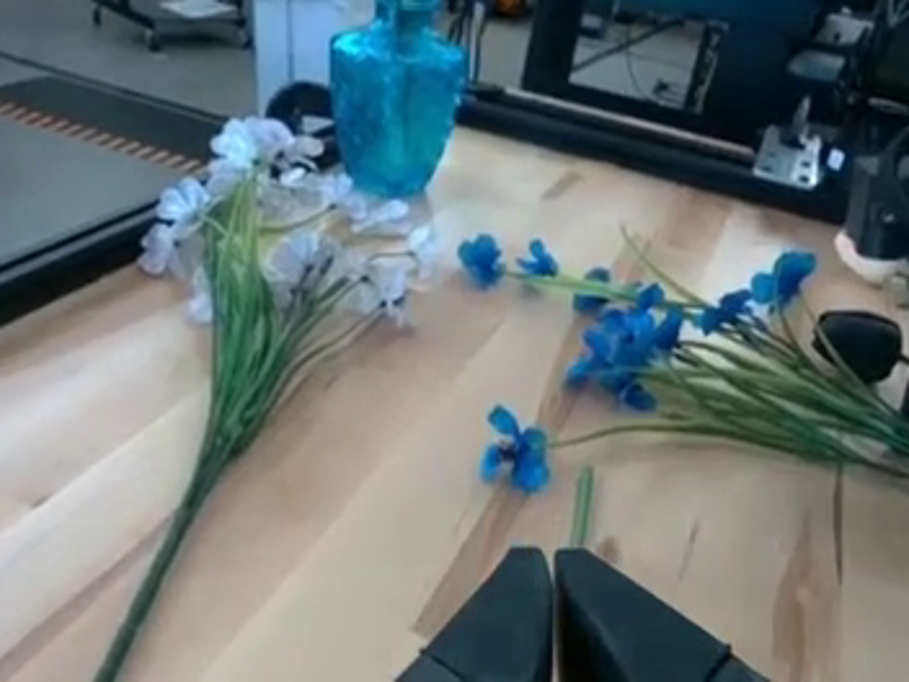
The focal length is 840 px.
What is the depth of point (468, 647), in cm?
7.5
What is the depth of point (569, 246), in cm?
54.6
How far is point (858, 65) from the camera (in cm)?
64.5
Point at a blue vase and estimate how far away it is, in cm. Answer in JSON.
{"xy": [398, 65], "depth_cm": 51.5}
